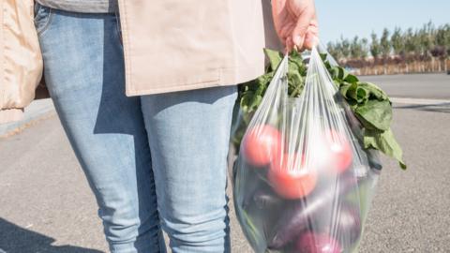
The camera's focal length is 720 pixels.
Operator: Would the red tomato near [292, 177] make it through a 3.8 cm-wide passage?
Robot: No
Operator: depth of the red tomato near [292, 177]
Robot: 1115 mm
